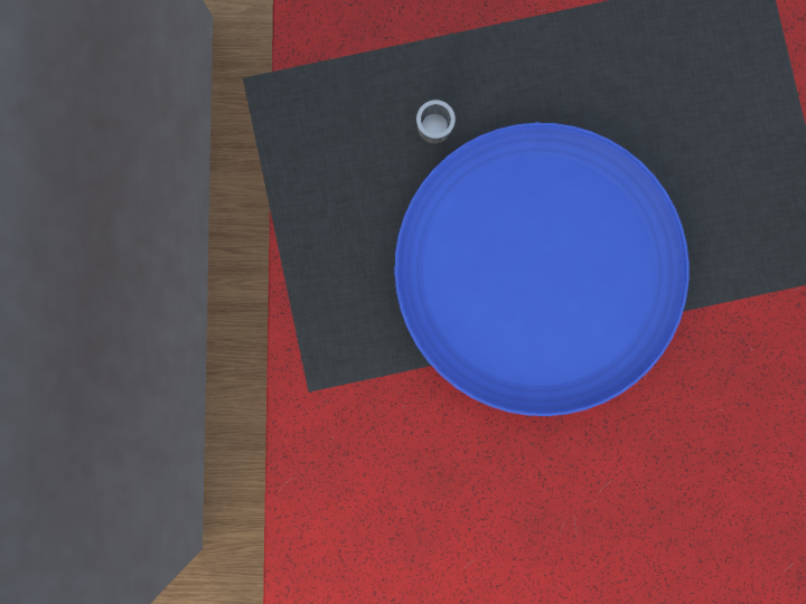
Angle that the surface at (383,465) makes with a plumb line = 90°
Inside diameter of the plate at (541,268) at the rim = 25.4 cm
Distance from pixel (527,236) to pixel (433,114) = 13.9 cm
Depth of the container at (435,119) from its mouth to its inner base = 2.5 cm
